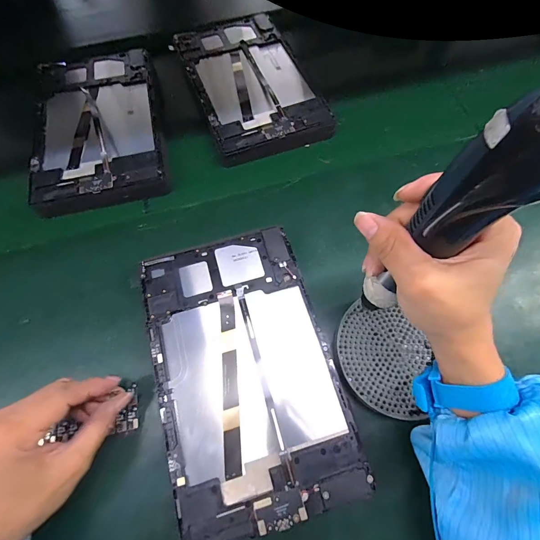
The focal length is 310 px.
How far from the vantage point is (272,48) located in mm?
432

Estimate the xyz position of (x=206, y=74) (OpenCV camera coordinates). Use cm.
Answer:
(-8.3, -26.0, 41.4)

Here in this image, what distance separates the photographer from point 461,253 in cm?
18.1

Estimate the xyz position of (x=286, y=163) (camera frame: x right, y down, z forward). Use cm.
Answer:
(2.1, -13.3, 38.8)

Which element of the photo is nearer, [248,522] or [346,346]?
[248,522]

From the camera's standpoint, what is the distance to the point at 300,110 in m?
0.39

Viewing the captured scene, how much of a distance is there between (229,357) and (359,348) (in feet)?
0.40

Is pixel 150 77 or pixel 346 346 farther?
pixel 150 77

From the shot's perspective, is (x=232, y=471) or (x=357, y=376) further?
(x=357, y=376)

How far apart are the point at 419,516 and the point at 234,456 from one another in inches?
6.12

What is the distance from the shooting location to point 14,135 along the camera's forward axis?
46.9 centimetres

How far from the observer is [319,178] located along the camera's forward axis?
37.1cm

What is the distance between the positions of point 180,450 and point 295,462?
9.1 cm

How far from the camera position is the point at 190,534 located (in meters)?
0.23

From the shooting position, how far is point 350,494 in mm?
236

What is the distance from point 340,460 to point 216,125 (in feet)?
1.21

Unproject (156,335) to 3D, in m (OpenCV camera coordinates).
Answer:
(-0.101, 0.058, 0.278)

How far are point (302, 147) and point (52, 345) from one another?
531 millimetres

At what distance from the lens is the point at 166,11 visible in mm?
855

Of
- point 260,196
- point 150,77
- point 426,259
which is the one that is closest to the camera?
point 426,259

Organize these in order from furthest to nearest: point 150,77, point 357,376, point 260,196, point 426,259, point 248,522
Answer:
point 150,77 → point 260,196 → point 357,376 → point 248,522 → point 426,259

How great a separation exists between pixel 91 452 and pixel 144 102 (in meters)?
0.38

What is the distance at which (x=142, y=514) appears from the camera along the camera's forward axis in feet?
0.83
